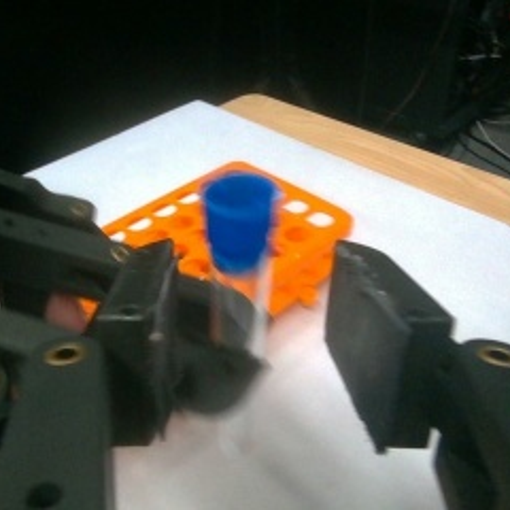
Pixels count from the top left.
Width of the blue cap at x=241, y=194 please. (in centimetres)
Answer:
Close to 1.3 cm.
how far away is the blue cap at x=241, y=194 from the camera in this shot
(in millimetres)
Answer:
I'd say 98 mm.
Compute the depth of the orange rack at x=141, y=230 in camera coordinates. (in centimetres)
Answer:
Around 32.4 cm.
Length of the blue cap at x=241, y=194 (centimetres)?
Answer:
I'd say 2.1 cm.
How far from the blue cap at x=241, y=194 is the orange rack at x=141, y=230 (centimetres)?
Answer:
Roughly 23.2 cm.
